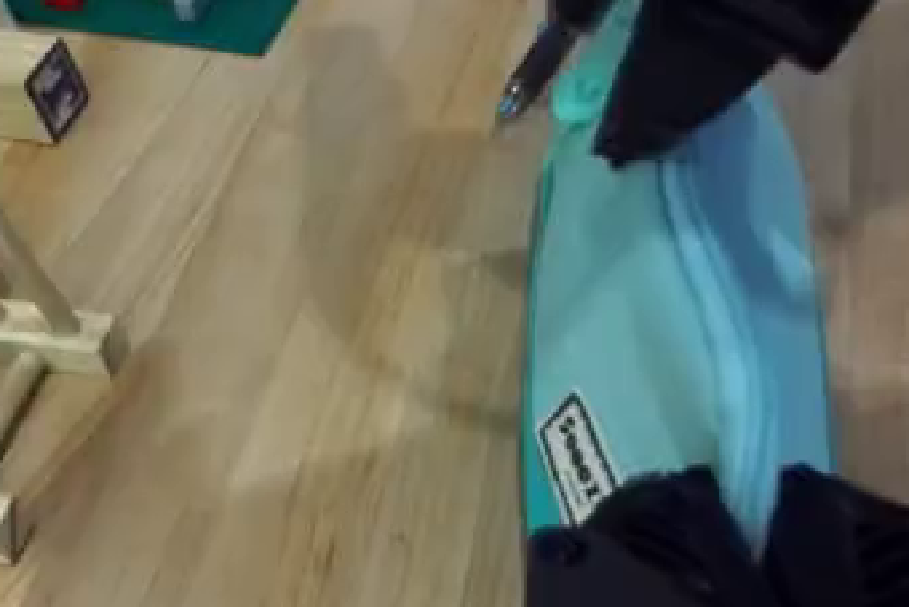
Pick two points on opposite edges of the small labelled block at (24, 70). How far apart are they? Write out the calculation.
Physical span ≈ 3.8 cm
Opposite edges: (14, 136), (31, 33)
Span in pixels = √((31 - 14)² + (136 - 33)²) = 104 px
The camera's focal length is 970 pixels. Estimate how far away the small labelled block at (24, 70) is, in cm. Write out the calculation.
Depth = focal length · physical span / span in pixels = 970 · 3.8 / 104 = 35.4 cm
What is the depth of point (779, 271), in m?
0.215
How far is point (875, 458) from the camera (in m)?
0.291
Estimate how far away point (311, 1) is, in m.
0.424
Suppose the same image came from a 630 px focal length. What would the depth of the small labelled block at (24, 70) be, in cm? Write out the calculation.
Depth = focal length · physical span / span in pixels = 630 · 3.8 / 104 = 23.0 cm
